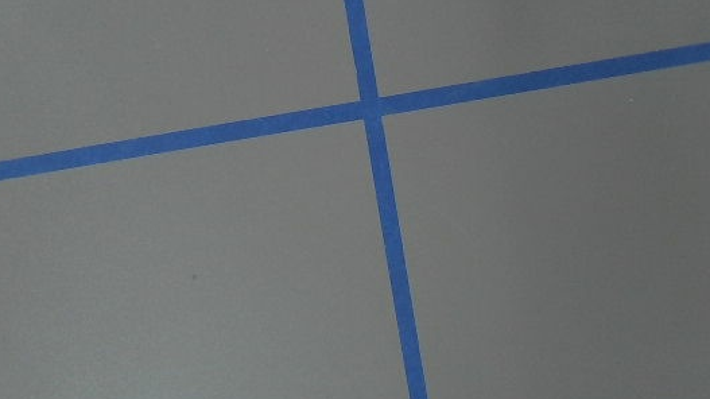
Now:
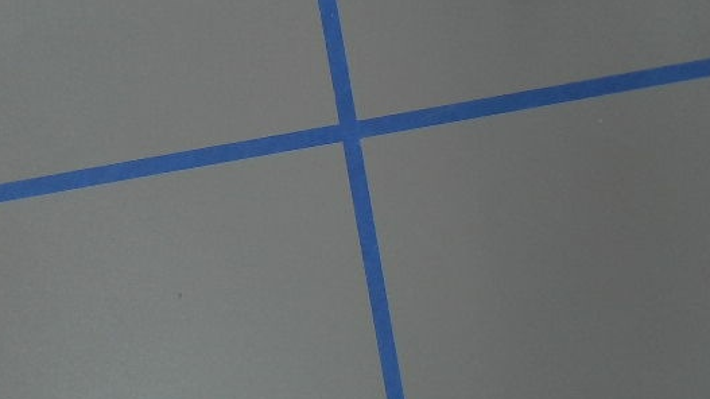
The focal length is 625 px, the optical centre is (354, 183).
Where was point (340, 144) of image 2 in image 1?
[361, 122]
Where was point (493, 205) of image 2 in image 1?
[518, 186]
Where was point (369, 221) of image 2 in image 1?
[390, 202]
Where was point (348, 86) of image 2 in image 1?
[370, 62]
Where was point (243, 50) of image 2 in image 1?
[261, 23]
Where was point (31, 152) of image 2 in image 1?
[39, 128]
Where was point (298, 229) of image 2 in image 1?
[317, 210]
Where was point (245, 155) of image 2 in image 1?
[263, 133]
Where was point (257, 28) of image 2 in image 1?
[276, 0]
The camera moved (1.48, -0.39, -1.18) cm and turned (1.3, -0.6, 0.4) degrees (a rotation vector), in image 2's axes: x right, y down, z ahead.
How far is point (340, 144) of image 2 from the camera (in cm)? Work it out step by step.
Match in image 1: (361, 122)
Lens distortion: small
Corrected for the turn = (361, 122) rotated by (-1.3, 0.6, -0.4) degrees = (367, 136)
Disparity in x = 367 - 340 = 27 px
Pixels from centre = 367 - 354 = 13 px
Depth = (focal length · move right - pixels from centre · move ahead) / disparity = (625 · 1.48 - 13 · (-1.18)) / 27 = (925 - (-15.34)) / 27 = 940.34 / 27 = 34.8 cm
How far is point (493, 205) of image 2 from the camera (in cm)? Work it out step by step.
Match in image 1: (518, 186)
Lens distortion: small
Corrected for the turn = (518, 186) rotated by (-1.3, 0.6, -0.4) degrees = (525, 199)
Disparity in x = 525 - 493 = 32 px
Pixels from centre = 525 - 354 = 171 px
Depth = (focal length · move right - pixels from centre · move ahead) / disparity = (625 · 1.48 - 171 · (-1.18)) / 32 = (925 - (-201.78)) / 32 = 1126.78 / 32 = 35.2 cm
